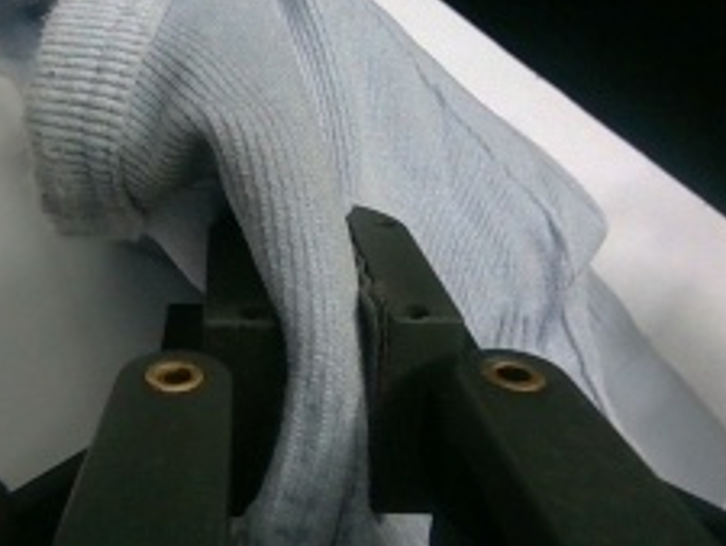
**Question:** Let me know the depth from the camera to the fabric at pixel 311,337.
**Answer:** It's 8.3 centimeters away.

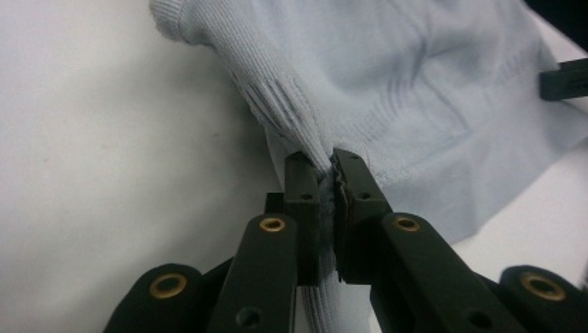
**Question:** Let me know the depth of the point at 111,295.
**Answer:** It's 11.2 centimeters away.

